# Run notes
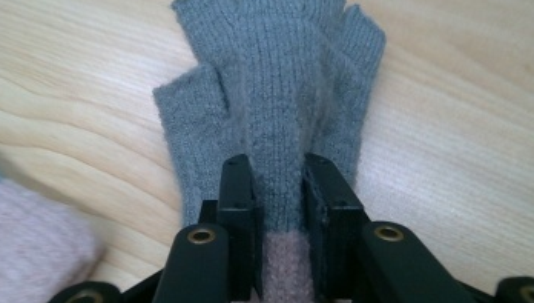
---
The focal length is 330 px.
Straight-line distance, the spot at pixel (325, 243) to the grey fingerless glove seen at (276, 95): 4.6 centimeters.
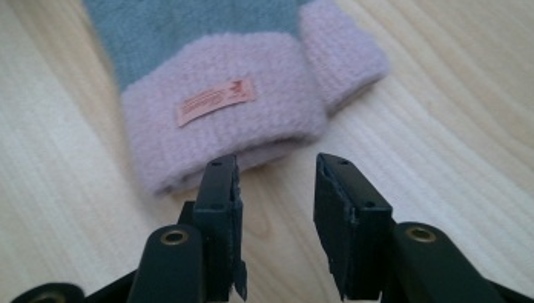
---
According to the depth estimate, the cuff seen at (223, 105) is 13.4 centimeters from the camera.
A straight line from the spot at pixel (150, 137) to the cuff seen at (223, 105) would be 3.4 centimeters long.
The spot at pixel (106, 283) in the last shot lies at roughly 13.7 centimeters from the camera.
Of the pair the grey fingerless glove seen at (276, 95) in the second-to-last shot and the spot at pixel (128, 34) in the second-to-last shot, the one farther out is the spot at pixel (128, 34) in the second-to-last shot.
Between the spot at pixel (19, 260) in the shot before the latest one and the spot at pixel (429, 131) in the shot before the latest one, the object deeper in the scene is the spot at pixel (429, 131) in the shot before the latest one.
